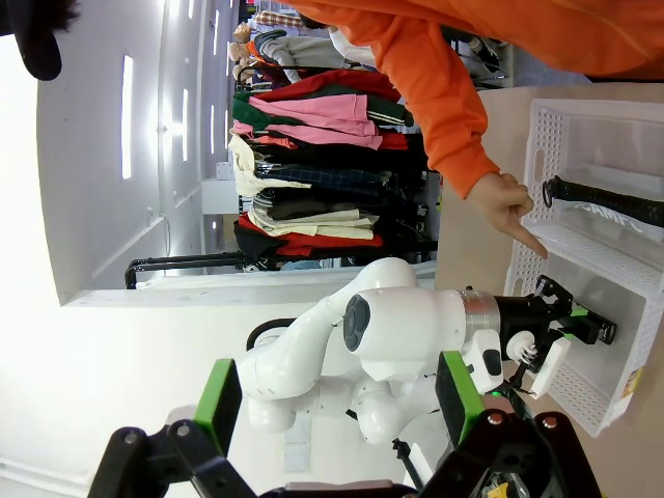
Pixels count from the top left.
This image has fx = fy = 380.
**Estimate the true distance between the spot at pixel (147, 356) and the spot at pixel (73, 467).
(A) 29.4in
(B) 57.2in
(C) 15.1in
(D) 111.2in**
B

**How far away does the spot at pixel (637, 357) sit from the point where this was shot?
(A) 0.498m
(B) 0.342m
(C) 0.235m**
B

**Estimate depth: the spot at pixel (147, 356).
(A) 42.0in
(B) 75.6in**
B

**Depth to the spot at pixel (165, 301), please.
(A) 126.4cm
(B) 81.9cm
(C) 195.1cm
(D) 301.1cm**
C

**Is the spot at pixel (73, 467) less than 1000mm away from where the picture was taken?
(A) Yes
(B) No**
B

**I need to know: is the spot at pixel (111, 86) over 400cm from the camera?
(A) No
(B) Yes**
A

